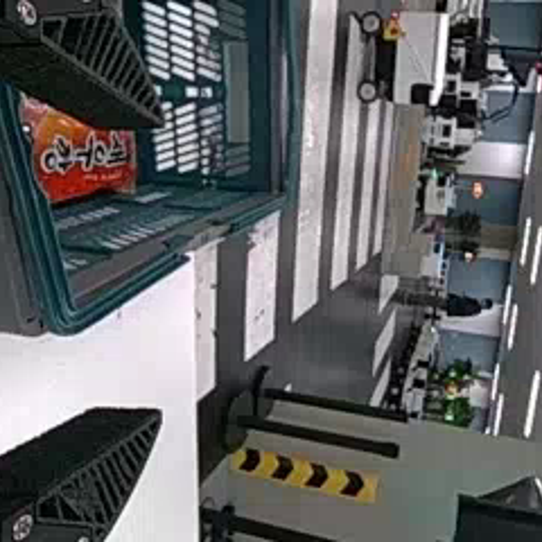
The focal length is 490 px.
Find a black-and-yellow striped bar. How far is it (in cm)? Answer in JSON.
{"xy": [296, 473], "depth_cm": 253.2}
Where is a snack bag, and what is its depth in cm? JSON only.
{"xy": [84, 156], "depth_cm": 36.9}
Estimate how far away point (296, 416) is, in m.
3.178
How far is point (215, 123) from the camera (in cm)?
46.7
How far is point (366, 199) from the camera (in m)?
5.219
